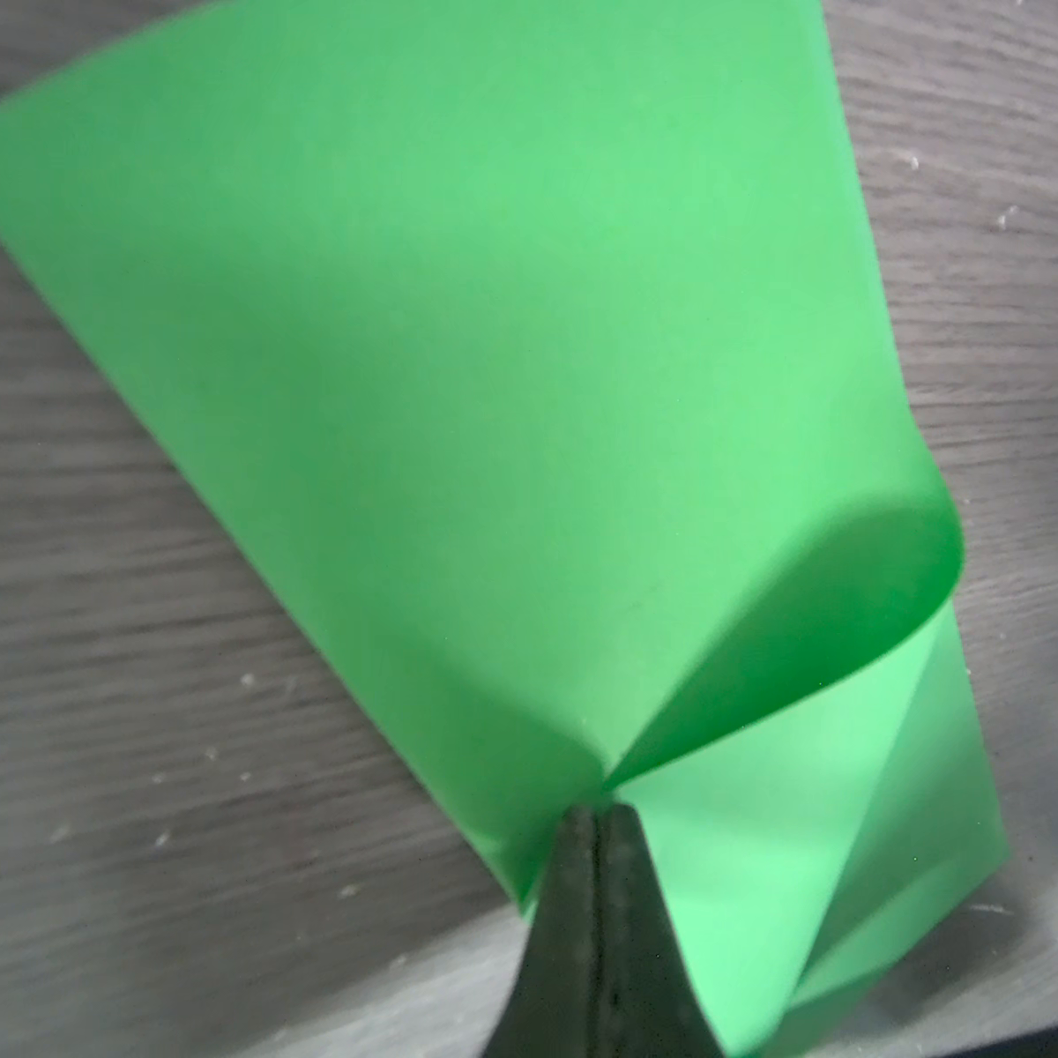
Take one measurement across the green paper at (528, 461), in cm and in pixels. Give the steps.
Real span ≈ 9.6 cm
Edges: (307, 634), (861, 204)
Span in the image = √((861 - 307)² + (634 - 204)²) = 701 px
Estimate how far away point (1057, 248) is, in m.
0.109
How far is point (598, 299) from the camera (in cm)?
7.7
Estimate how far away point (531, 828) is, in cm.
9.2
